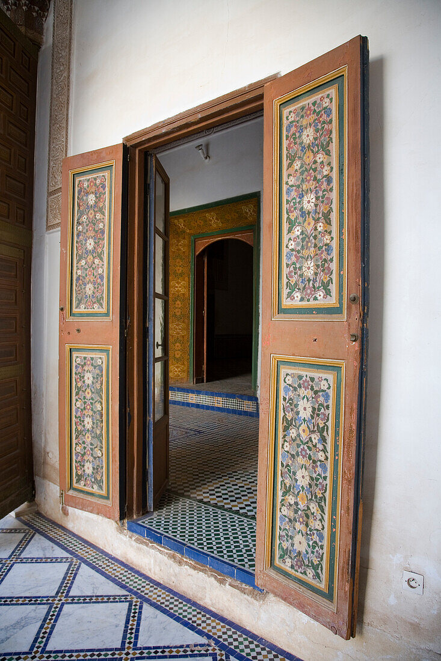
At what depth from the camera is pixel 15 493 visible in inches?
103

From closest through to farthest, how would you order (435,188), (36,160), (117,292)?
1. (435,188)
2. (117,292)
3. (36,160)

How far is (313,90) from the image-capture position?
1471 mm

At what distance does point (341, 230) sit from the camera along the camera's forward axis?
137cm

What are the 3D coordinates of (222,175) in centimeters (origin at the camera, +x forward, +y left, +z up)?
(513, -2, 202)

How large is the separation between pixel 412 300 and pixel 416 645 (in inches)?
44.9

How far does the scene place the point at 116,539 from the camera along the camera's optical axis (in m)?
2.27

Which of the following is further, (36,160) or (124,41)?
(36,160)

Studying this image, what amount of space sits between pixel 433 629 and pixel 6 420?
246cm

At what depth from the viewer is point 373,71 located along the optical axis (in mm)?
1395

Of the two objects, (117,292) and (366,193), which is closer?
(366,193)

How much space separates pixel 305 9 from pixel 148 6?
1052mm

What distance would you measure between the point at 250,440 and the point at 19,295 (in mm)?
2396

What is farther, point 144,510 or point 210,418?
point 210,418

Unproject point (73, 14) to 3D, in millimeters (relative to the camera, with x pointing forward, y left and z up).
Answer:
(2578, 960, 2068)

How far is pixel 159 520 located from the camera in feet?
7.29

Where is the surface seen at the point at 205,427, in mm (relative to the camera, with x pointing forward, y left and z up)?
(4285, 164, -1057)

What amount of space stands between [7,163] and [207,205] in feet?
10.2

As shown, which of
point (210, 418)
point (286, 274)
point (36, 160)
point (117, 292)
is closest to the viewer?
point (286, 274)

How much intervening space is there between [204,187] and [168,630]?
15.9ft

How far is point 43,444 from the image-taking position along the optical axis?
2.74m

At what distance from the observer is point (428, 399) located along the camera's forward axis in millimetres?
1295

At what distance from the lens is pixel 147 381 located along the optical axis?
230cm
